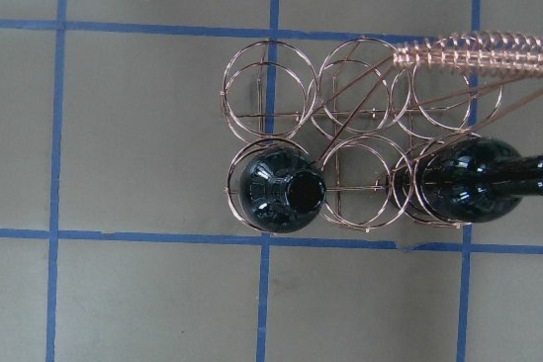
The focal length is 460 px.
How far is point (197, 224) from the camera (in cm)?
52.9
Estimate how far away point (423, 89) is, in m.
0.532
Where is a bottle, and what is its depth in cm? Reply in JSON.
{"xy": [282, 186], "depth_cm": 28.8}
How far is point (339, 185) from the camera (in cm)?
53.0
